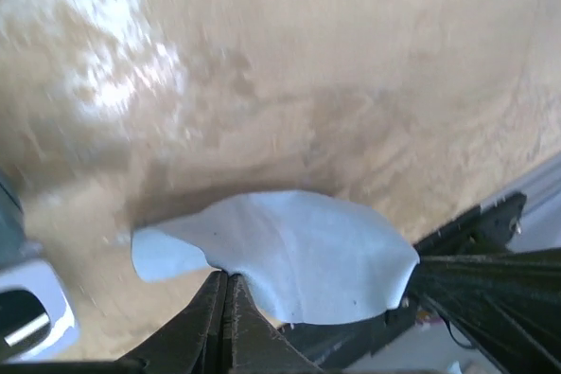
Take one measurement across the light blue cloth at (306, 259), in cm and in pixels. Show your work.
Real span ≈ 12.2 cm
Edges: (161, 223), (406, 284)
Span in the image = √((406 - 161)² + (284 - 223)²) = 252 px
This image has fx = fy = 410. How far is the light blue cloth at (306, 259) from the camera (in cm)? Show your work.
Depth = focal length × real span / span in the image = 410 × 12.2 / 252 = 19.8 cm
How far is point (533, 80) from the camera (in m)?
0.35
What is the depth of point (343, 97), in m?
0.24
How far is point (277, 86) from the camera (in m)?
0.21
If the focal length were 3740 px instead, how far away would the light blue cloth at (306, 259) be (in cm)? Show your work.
Depth = focal length × real span / span in the image = 3740 × 12.2 / 252 = 181.1 cm
